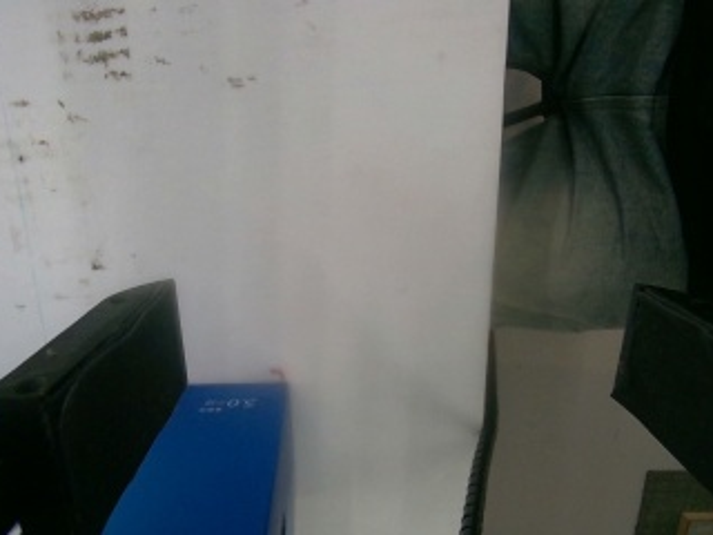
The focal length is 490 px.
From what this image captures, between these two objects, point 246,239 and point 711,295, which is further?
point 711,295

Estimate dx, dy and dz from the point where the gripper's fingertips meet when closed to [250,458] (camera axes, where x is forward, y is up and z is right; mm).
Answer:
(144, -94, -65)

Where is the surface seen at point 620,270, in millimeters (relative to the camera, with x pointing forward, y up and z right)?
(428, -3, 233)

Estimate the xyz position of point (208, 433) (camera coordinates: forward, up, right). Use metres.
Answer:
(0.277, -0.096, -0.085)

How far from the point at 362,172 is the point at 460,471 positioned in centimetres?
23.1

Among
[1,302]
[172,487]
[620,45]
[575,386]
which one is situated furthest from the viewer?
[575,386]

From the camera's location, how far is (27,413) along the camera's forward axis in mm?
59

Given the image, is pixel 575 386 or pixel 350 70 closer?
pixel 350 70

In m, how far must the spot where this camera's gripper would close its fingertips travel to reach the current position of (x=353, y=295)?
0.208

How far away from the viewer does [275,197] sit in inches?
11.92

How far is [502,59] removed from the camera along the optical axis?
29.1cm

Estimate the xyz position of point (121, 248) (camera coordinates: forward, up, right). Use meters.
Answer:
(0.303, 0.012, -0.149)

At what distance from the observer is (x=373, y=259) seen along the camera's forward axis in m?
0.317

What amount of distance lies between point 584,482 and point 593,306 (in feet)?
3.135

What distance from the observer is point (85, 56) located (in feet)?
0.904

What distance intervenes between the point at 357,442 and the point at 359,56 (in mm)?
259

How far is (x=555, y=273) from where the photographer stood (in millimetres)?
434

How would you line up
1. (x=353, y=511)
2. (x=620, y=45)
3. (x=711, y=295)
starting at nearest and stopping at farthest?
(x=353, y=511)
(x=620, y=45)
(x=711, y=295)

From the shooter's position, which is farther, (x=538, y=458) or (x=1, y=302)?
(x=538, y=458)

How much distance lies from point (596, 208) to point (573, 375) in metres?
0.821

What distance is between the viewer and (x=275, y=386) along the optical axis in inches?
12.83

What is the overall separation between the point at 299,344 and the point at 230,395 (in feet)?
0.182

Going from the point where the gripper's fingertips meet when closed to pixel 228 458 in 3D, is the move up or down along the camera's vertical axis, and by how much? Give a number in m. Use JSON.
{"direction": "down", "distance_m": 0.094}

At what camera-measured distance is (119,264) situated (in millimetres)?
305

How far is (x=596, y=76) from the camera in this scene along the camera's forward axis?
42.6 centimetres

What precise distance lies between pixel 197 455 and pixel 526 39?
0.421 m

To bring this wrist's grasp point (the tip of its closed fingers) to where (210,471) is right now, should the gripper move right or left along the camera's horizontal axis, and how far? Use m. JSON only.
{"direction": "left", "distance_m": 0.083}
